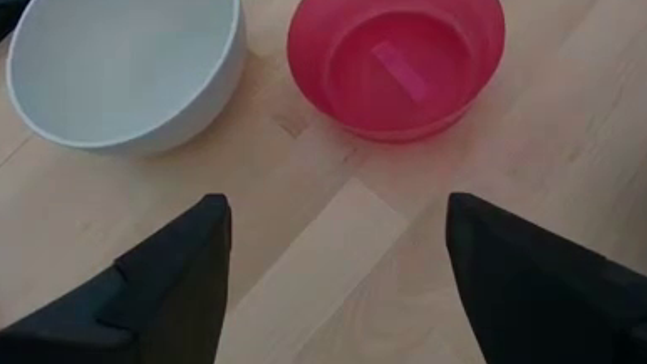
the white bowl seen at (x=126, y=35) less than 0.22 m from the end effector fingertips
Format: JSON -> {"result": false}
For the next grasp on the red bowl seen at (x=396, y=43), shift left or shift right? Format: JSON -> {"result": "right"}
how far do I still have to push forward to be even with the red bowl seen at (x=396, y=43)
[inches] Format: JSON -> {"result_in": 9.6}
